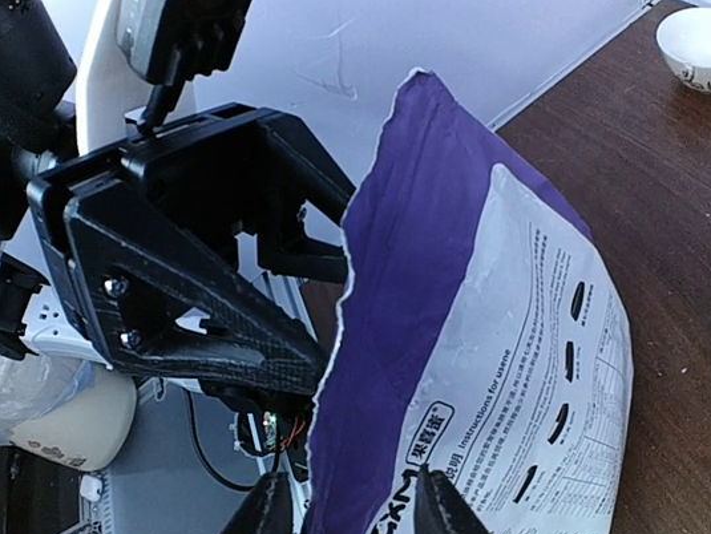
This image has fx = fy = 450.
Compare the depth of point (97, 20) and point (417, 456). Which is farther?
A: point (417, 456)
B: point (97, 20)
A
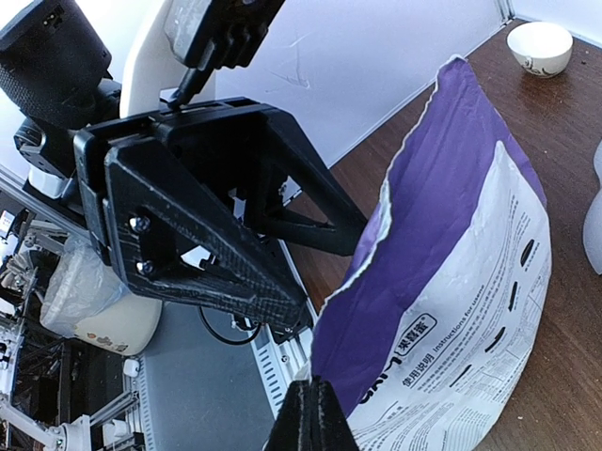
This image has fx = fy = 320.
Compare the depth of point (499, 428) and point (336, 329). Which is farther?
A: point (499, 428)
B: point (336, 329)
A
